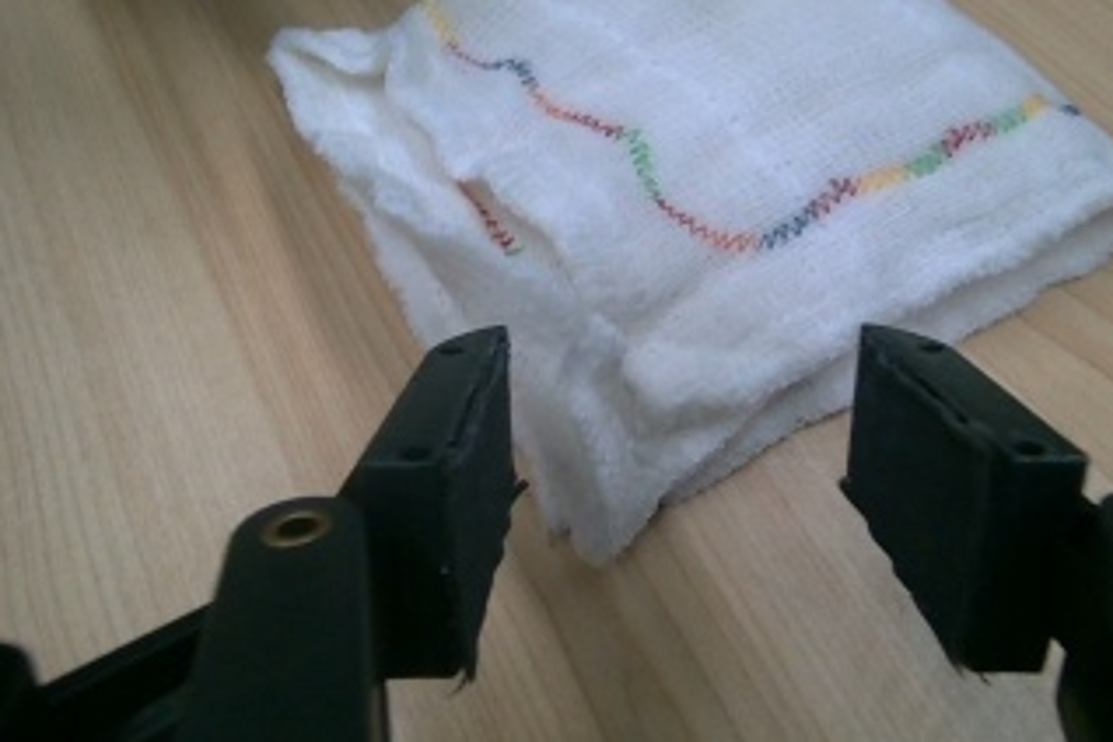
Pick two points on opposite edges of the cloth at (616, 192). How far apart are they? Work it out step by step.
Physical span ≈ 13.3 cm
Edges: (407, 318), (938, 0)
Span in the image = √((938 − 407)² + (318 − 0)²) = 619 px
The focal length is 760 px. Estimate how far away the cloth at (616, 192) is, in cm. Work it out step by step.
Distance from the camera = focal length × physical span / span in the image = 760 × 13.3 / 619 = 16.3 cm
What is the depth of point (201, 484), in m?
0.136
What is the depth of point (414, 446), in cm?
7.1
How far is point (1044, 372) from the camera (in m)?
0.158
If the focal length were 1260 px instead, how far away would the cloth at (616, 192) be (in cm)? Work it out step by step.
Distance from the camera = focal length × physical span / span in the image = 1260 × 13.3 / 619 = 27.1 cm
